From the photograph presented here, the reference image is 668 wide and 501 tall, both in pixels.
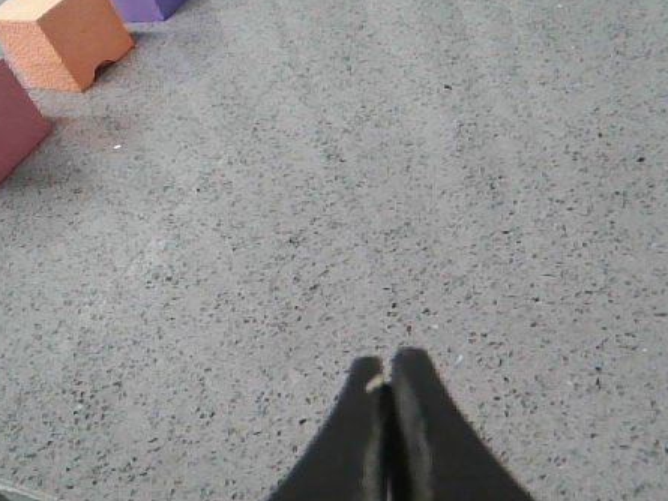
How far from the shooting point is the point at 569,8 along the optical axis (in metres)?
0.440

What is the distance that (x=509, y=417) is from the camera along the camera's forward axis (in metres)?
0.266

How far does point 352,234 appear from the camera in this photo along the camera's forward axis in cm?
35.7

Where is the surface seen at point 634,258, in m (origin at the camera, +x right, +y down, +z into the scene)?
(0.123, 0.003, 0.297)

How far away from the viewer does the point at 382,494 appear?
3.28 inches

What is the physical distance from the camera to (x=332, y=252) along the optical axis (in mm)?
352

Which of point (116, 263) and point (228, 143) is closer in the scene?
point (116, 263)

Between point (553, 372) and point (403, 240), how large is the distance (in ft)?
0.326

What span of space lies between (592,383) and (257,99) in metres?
0.287

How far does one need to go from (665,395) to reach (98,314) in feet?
0.846

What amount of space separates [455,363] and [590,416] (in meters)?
0.054

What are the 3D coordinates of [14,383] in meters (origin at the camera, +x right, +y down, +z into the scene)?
(-0.145, 0.060, 0.355)

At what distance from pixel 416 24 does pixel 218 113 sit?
14.2 centimetres

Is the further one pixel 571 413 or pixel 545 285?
pixel 545 285

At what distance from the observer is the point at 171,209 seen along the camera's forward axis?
1.359 feet

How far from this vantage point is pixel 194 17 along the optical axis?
1.910 ft

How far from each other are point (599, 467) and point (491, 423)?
1.56 inches

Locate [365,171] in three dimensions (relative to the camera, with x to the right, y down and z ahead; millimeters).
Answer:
(17, -41, 387)

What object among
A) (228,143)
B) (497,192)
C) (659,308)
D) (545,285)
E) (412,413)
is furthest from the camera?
(228,143)

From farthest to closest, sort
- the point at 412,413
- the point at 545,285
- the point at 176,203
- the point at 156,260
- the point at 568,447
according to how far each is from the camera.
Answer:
the point at 176,203 > the point at 156,260 > the point at 545,285 > the point at 568,447 > the point at 412,413

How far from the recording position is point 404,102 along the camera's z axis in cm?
42.1

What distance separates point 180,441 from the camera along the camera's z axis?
0.995ft

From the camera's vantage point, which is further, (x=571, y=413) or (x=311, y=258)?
(x=311, y=258)
